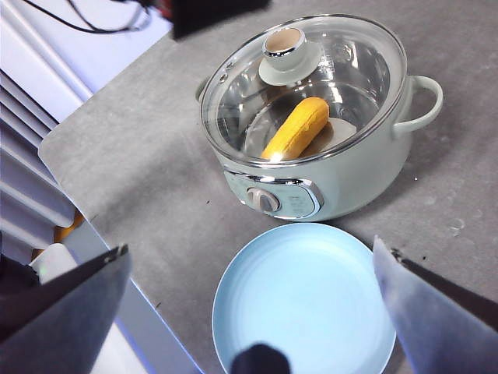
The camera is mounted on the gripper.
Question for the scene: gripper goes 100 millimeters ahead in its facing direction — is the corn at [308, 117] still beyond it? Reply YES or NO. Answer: YES
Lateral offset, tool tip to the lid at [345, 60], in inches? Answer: right 4.6 inches
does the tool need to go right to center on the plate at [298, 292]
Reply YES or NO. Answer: YES
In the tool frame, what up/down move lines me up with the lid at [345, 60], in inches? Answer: up 2.3 inches
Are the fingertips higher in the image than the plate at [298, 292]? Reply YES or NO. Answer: YES
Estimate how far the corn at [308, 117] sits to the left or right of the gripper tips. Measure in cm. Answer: right 6.8 centimeters
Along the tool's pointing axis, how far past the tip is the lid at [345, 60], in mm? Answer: 370 millimeters
